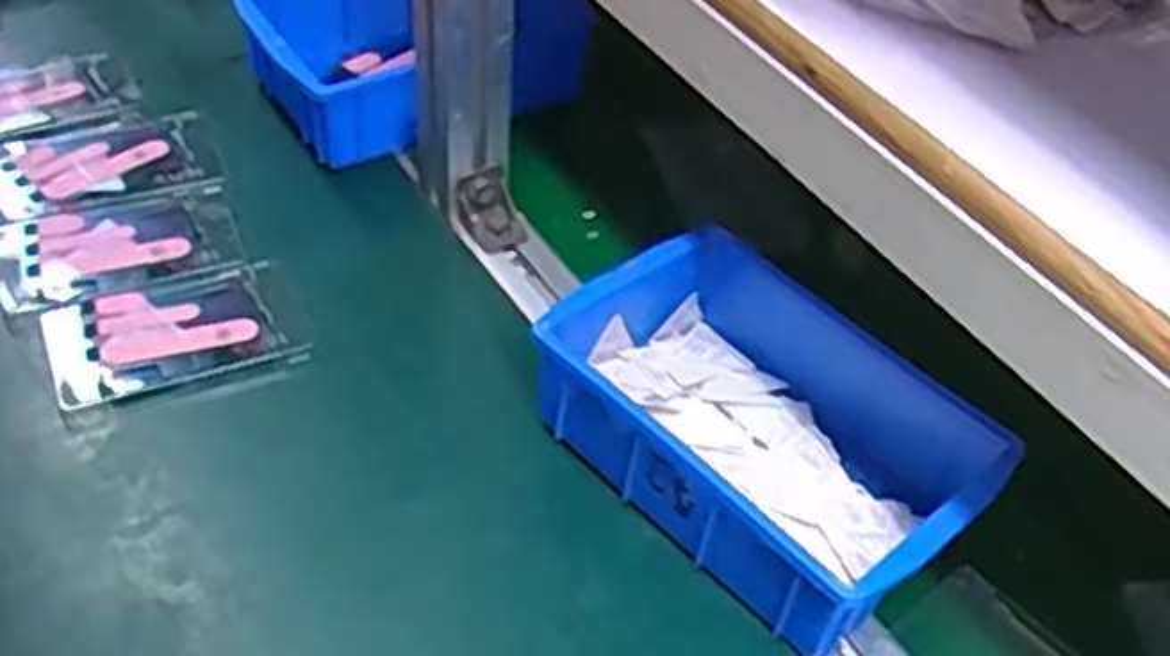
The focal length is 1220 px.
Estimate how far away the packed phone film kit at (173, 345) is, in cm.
63.5
